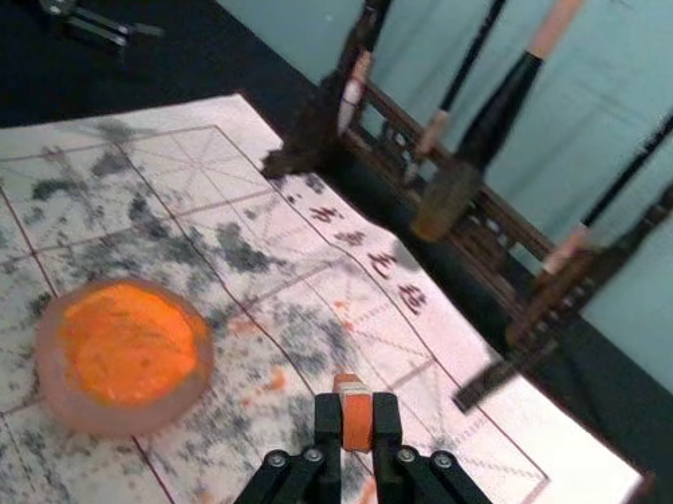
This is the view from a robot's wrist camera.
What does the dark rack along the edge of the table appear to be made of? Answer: It appears to be made of carved dark wood.
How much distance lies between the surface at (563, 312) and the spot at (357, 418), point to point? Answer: 203 mm
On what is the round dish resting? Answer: A white sheet with printed grid lines
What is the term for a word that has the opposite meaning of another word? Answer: An antonym
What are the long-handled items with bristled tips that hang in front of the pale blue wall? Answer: Calligraphy brushes
